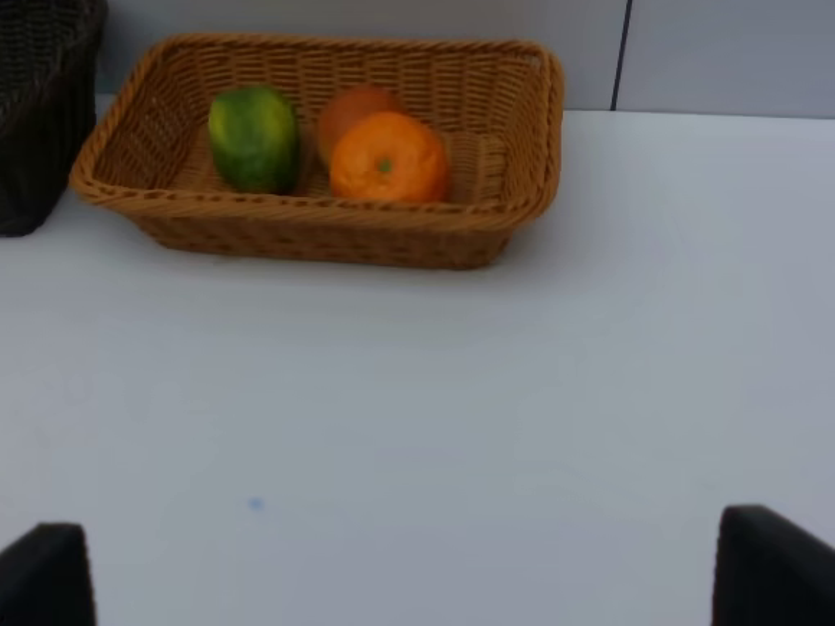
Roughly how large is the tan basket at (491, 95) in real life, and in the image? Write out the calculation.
True size ≈ 29.5 cm
Edge pixels: (85, 145), (559, 157)
Size in pixels = sqrt((559 - 85)^2 + (157 - 145)^2) = 474 px
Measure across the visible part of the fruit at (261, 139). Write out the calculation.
True size ≈ 5.7 cm
Edge pixels: (210, 139), (298, 139)
Size in pixels = 298 - 210 = 88 px
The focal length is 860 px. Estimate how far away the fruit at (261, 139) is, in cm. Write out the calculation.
Depth = focal length * true size / size in pixels = 860 * 5.7 / 88 = 55.7 cm
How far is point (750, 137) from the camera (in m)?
0.64
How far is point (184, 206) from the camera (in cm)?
50.6
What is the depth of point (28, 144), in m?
0.56
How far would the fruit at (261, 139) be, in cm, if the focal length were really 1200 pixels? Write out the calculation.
Depth = focal length * true size / size in pixels = 1200 * 5.7 / 88 = 77.7 cm
